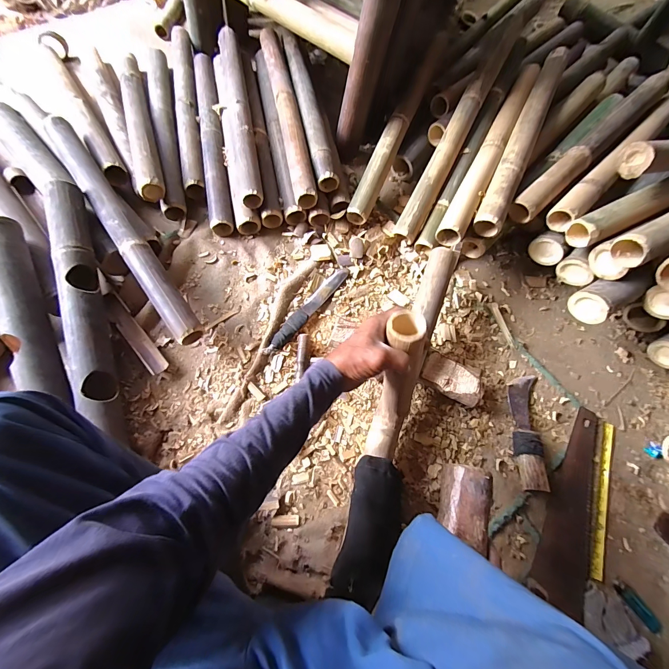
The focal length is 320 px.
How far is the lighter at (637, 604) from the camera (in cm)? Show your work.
Edge pixels: (616, 581), (660, 632)
Actual size ≈ 12.0 cm
Apparent size = √((660 − 616)² + (632 − 581)²) = 67 px
Distance = focal length × actual size ÷ apparent size = 320 × 12.0 ÷ 67 = 57.3 cm
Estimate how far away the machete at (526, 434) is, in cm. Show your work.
Edge pixels: (520, 377), (534, 492)
Actual size ≈ 24.0 cm
Apparent size = √((534 − 520)² + (492 − 377)²) = 116 px
Distance = focal length × actual size ÷ apparent size = 320 × 24.0 ÷ 116 = 66.2 cm
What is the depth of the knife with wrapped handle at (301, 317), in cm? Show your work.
Edge pixels: (345, 268), (266, 354)
Actual size ≈ 26.9 cm
Apparent size = √((345 − 266)² + (354 − 268)²) = 117 px
Distance = focal length × actual size ÷ apparent size = 320 × 26.9 ÷ 117 = 73.6 cm
